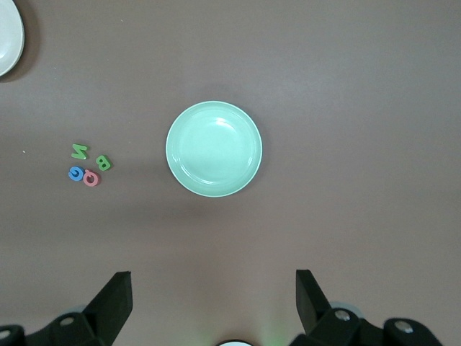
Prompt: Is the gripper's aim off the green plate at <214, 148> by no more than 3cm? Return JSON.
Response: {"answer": false}

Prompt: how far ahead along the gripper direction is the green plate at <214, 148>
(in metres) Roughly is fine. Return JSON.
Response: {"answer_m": 0.44}

